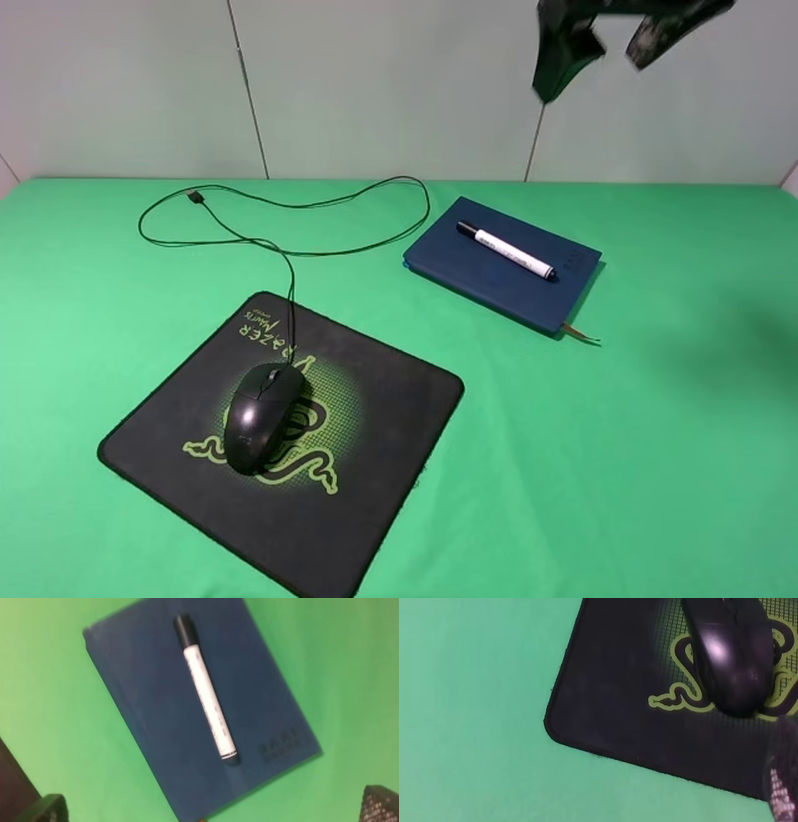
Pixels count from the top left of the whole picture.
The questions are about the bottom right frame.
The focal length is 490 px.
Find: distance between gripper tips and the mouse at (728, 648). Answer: Approx. 10.7 in
